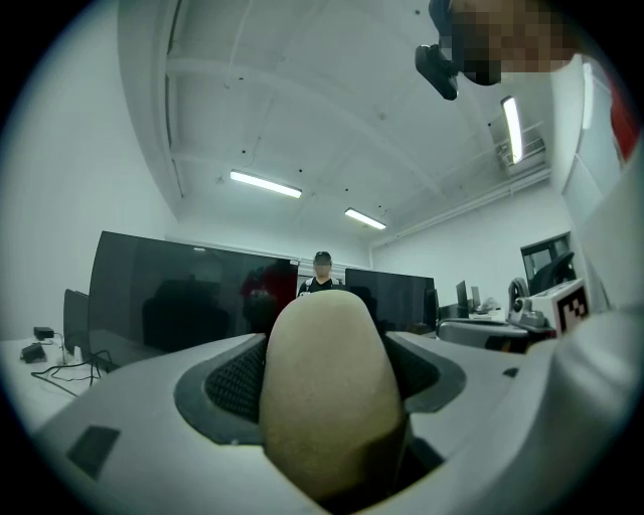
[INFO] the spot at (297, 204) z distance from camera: 3.48 m
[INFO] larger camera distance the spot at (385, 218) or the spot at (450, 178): The spot at (385, 218)
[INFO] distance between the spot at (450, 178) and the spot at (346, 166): 2.23 m
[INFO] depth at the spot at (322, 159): 2.42 m
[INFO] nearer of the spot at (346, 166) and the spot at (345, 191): The spot at (346, 166)
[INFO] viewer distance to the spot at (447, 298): 2.71 m
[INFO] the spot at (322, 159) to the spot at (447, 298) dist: 3.79 m
